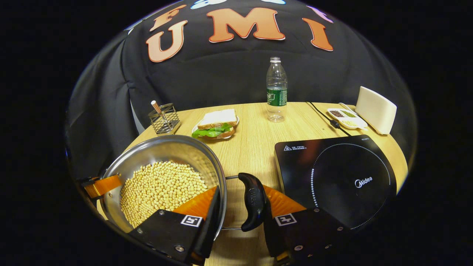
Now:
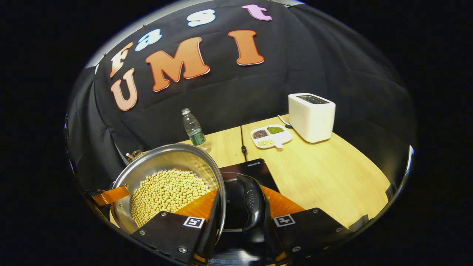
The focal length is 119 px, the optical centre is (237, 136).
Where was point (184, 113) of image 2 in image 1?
[273, 60]
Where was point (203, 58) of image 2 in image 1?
[278, 27]
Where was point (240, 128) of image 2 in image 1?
[307, 103]
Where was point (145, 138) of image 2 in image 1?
[172, 98]
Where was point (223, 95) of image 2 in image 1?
[293, 66]
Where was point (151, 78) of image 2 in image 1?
[210, 29]
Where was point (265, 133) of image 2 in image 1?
[341, 115]
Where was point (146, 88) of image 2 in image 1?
[198, 39]
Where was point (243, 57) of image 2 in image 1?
[316, 40]
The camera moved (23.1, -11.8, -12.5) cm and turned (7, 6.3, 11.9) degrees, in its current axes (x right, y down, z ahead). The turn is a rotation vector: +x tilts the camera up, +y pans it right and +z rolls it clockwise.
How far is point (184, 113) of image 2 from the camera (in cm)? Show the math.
Match in image 1: (273, 60)
Lens distortion: too large to triangulate
Depth ~ 42.7 cm
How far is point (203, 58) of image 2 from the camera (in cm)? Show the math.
Match in image 1: (278, 27)
Lens distortion: too large to triangulate
Depth ~ 51.0 cm
